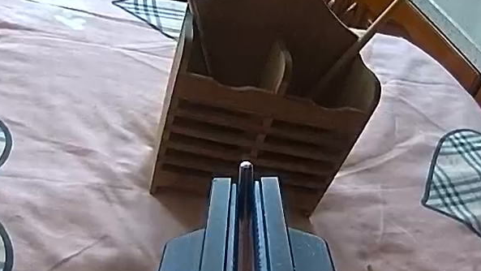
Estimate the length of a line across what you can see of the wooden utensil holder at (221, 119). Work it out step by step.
Actual span: about 15.2 cm
Edge pixels: (171, 71), (376, 103)
Span in the image = sqrt((376 - 171)^2 + (103 - 71)^2) = 207 px
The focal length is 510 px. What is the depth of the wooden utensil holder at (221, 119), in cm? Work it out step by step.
Distance from the camera = focal length * actual span / span in the image = 510 * 15.2 / 207 = 37.4 cm
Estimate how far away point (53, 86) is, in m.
0.461
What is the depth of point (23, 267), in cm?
29.5
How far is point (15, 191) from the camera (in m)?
0.343
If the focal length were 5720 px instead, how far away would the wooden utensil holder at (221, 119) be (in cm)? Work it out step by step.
Distance from the camera = focal length * actual span / span in the image = 5720 * 15.2 / 207 = 420.0 cm
